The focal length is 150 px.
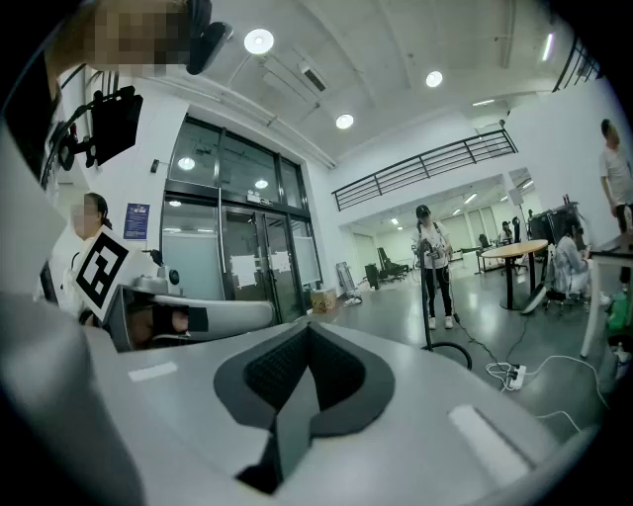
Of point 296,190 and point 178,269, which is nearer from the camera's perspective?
point 178,269

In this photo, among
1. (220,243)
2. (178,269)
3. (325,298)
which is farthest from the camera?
(325,298)

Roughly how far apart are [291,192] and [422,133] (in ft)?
15.377

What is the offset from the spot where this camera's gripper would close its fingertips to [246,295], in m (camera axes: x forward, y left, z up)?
(2.338, 1.182, -0.784)

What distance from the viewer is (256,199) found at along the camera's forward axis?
9.548ft

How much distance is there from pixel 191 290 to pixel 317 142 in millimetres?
5379

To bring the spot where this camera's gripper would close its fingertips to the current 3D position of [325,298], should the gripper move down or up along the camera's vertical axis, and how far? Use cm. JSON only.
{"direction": "down", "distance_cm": 112.4}

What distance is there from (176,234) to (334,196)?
16.190ft

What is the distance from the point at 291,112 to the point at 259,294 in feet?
15.113

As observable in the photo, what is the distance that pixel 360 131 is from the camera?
413.2 centimetres

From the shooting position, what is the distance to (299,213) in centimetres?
399.7

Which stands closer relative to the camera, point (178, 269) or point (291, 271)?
point (178, 269)

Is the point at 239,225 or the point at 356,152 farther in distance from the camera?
the point at 356,152

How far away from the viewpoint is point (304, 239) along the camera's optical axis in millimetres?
4056

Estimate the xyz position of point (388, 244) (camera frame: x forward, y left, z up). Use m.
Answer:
(7.699, -4.084, 0.234)

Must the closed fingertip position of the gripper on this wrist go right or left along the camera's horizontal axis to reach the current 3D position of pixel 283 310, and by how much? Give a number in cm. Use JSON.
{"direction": "left", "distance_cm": 64.0}

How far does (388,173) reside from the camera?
163.90 inches

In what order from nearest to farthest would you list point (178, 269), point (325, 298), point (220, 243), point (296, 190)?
point (178, 269) < point (220, 243) < point (325, 298) < point (296, 190)

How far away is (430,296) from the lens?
1.661 meters

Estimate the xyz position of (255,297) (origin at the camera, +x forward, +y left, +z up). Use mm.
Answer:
(2575, 1075, -908)

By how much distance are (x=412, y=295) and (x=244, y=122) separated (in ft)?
19.061

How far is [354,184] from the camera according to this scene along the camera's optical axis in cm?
492.4

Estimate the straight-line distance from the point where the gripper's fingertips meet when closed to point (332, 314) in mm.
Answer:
3371

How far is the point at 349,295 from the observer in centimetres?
411.1

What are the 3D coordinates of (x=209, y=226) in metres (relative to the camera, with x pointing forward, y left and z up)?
(2.204, 1.768, 0.372)

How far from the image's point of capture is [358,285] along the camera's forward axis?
5.215 meters

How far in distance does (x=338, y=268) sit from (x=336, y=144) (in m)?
4.306
